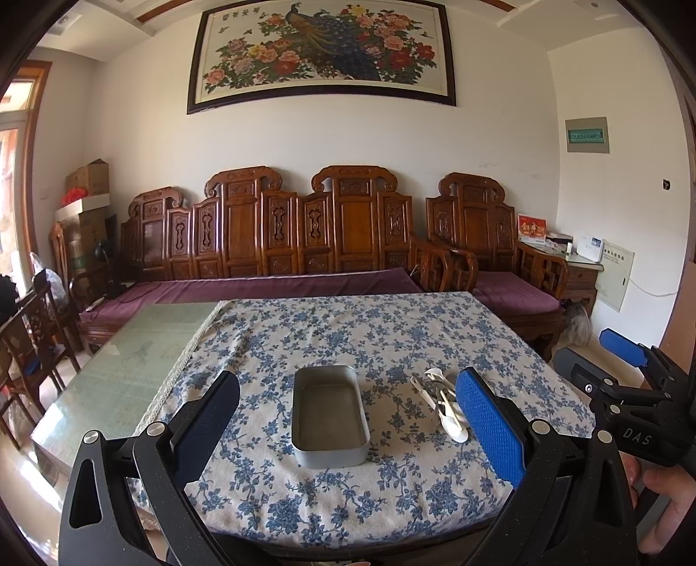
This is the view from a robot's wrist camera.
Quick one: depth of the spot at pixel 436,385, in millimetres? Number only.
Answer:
525
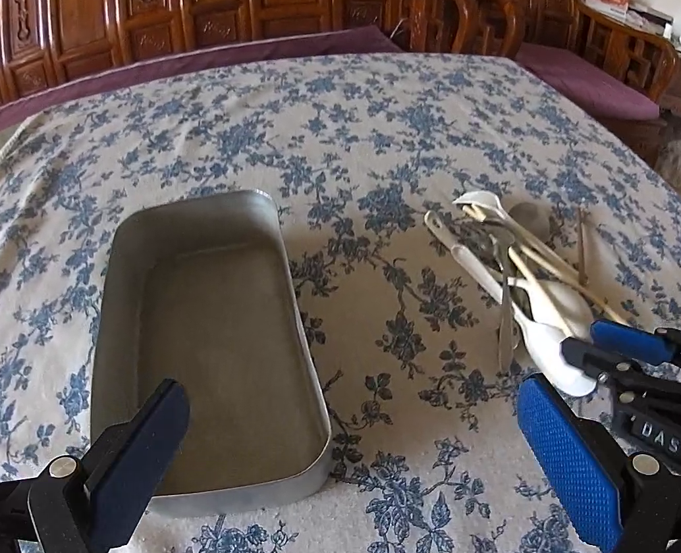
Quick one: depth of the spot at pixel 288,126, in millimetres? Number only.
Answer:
471
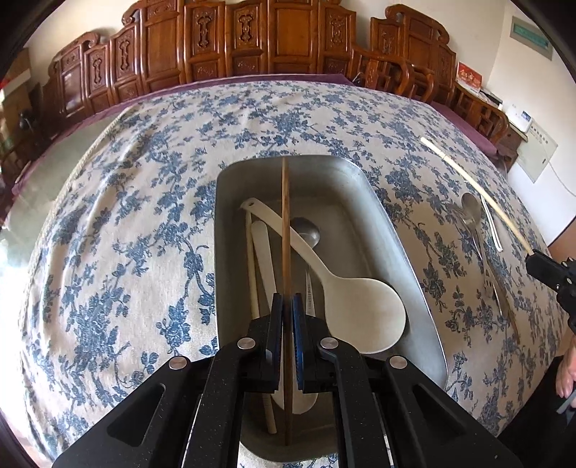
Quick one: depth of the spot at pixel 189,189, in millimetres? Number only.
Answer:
230
